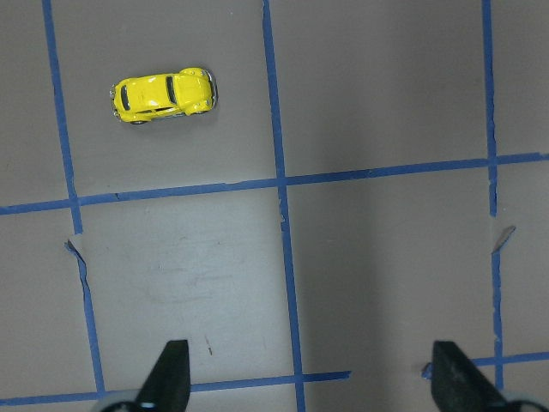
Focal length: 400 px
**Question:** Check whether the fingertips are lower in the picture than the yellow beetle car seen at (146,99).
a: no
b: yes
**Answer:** b

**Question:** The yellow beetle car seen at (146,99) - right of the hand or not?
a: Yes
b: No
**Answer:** b

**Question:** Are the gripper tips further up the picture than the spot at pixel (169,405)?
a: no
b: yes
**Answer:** b

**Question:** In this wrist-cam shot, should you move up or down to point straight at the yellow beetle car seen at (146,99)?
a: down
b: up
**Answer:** b

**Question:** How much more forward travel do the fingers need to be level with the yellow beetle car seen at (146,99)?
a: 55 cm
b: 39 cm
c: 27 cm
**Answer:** c

